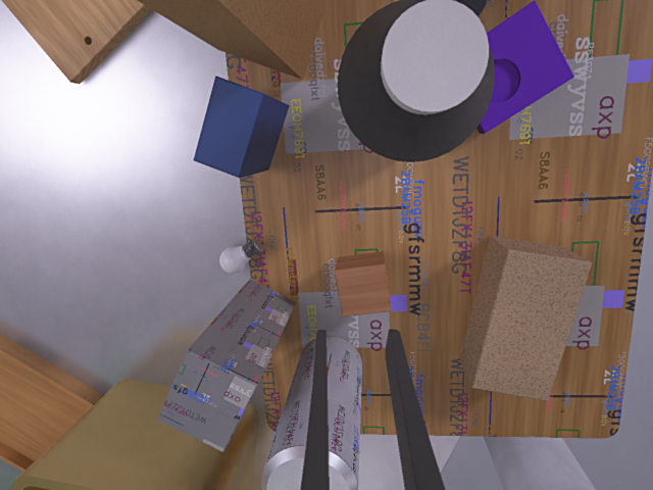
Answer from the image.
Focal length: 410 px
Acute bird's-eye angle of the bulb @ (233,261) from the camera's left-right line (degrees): 32
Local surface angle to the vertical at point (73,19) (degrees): 90
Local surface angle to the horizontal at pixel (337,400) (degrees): 90
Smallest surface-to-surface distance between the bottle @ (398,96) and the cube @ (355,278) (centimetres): 7.4
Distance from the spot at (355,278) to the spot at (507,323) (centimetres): 10.8
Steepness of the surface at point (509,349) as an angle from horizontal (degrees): 0
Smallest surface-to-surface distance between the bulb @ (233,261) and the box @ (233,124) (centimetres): 5.3
